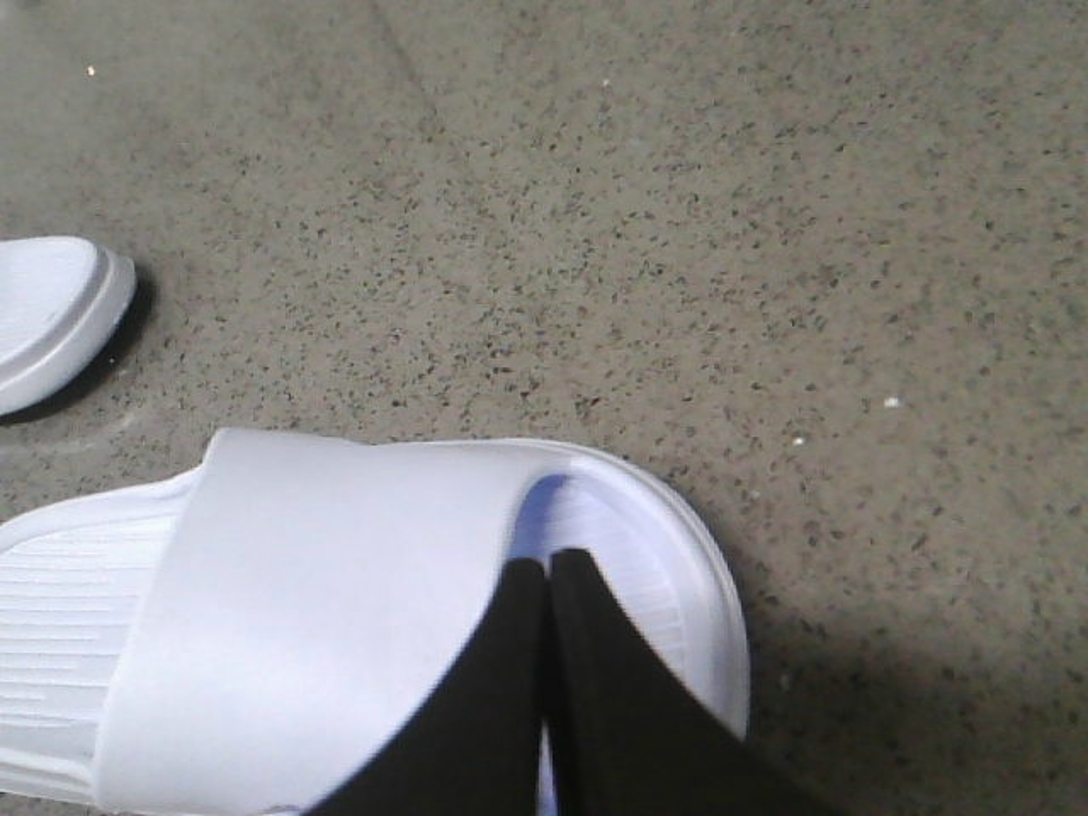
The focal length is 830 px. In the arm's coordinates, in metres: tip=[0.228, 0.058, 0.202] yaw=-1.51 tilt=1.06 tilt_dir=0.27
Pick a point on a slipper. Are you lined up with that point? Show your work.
Slipper: pixel (65, 288)
Going straight down, the gripper lands at: (699, 760)
Offset right in the image ≈ -0.209 m
Offset up in the image ≈ 0.186 m
Image right, in the arm's axes = (cos(yaw), sin(yaw)) = (cos(-1.51), sin(-1.51)) = (0.061, -0.998)
Image up, in the arm's axes = (-sin(yaw), cos(yaw)) = (0.998, 0.061)
Move = offset right · image right + offset up · image up = -0.209 · (0.061, -0.998) + 0.186 · (0.998, 0.061) = (0.173, 0.220) m
Target = tip + move = (0.228, 0.058) + (0.173, 0.220) = (0.401, 0.278) m
Distance to move = √(0.173² + 0.220²) = 0.280 m
Lined up (within 0.02 m)? 0.280 ≥ 0.02, so no
